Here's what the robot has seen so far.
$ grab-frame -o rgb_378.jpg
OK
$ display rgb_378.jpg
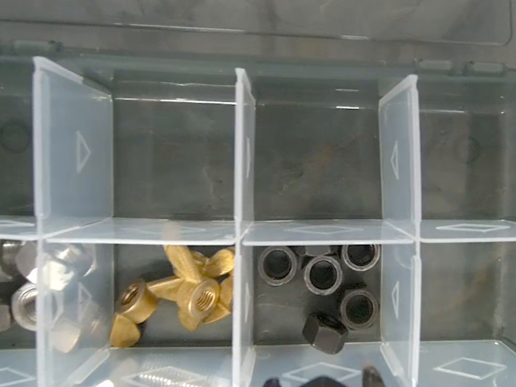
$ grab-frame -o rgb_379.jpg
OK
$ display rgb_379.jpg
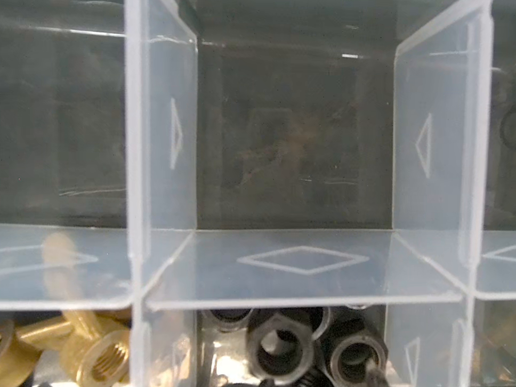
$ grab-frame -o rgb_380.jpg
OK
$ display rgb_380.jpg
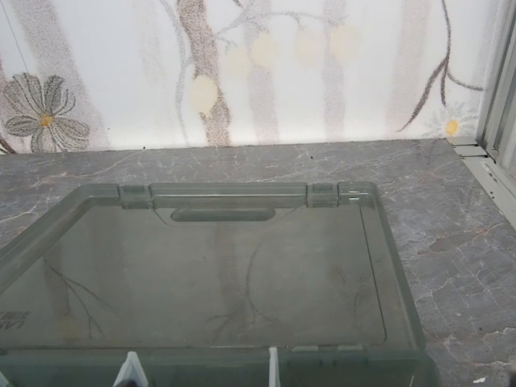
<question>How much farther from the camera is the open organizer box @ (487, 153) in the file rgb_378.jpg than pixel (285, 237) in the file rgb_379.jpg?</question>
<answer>0.07 metres.</answer>
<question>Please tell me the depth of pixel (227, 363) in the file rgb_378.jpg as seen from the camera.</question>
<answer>Approx. 0.19 metres.</answer>
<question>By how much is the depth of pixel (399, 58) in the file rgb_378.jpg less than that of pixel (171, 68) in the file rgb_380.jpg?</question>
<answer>0.25 metres.</answer>
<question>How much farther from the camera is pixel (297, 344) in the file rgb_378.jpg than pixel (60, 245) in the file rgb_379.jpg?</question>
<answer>0.08 metres.</answer>
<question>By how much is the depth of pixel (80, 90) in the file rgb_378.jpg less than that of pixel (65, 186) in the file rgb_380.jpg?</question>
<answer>0.27 metres.</answer>
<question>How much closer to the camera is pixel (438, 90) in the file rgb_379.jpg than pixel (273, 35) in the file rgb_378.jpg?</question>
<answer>0.11 metres.</answer>
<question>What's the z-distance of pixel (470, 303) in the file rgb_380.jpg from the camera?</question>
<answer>Approx. 0.25 metres.</answer>
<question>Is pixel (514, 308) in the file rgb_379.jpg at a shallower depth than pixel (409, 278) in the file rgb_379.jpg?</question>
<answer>No.</answer>
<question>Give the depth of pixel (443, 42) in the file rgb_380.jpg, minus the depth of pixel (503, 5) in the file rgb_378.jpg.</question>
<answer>0.20 metres.</answer>
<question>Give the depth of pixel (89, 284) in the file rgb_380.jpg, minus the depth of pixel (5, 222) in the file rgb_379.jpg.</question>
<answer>0.18 metres.</answer>
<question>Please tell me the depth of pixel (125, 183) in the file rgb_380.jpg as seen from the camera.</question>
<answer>Approx. 0.44 metres.</answer>
